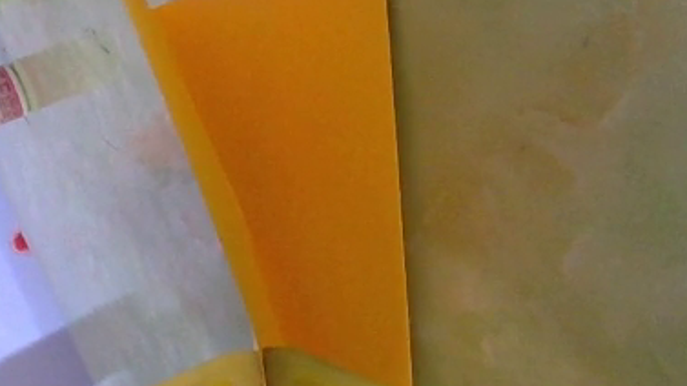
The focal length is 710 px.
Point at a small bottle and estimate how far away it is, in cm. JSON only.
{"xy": [4, 93], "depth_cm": 36.0}
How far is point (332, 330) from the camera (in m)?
0.125
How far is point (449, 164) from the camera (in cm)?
10.3
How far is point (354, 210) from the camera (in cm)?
11.5
